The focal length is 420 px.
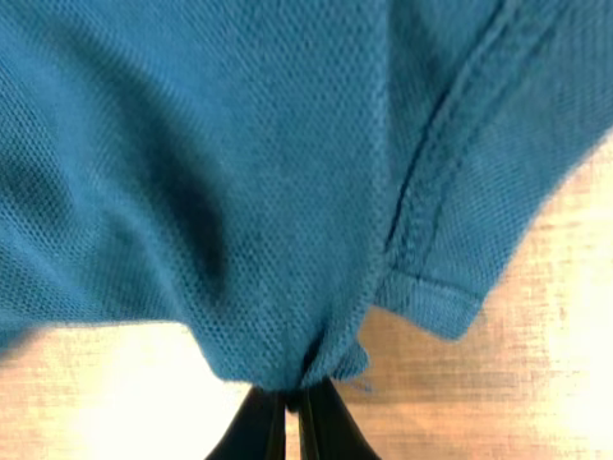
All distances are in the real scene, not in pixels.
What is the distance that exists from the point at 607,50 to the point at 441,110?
28 millimetres

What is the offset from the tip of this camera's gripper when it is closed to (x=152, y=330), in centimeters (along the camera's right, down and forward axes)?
(-3.5, -1.1, 0.3)

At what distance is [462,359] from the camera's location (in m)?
0.09

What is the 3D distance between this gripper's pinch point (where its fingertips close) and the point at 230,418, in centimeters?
2.3

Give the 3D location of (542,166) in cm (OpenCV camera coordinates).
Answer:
(4.4, -1.2, 7.8)

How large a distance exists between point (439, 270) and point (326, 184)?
2.9cm

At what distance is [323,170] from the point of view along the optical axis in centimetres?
8.2

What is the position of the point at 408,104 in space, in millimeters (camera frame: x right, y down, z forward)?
(19, -24, 78)

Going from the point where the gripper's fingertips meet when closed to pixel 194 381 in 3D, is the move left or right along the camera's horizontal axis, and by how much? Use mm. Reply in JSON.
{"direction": "left", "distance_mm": 26}

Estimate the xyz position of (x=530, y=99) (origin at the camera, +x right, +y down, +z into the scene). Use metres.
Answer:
(0.040, -0.023, 0.074)

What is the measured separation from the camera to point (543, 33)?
0.235ft

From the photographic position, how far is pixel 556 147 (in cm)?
7.6

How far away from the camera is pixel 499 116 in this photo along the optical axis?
0.08m

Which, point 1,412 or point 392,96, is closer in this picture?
point 392,96

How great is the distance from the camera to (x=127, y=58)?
0.267 ft

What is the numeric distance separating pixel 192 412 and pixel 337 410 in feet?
0.17

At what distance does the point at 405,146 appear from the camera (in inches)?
3.15

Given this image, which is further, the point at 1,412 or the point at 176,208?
the point at 1,412

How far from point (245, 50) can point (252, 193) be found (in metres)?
0.03

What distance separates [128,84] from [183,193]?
2.4cm

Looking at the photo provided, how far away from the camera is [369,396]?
9.7 cm

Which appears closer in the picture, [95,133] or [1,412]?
[95,133]

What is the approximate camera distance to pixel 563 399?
0.09 m

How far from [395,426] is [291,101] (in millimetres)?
77
